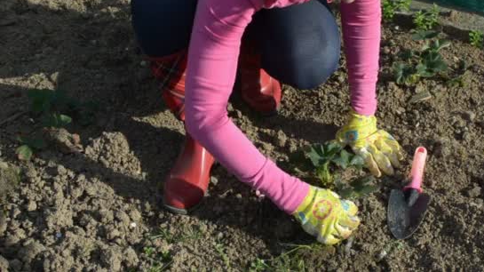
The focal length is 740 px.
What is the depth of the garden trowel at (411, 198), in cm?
231.1
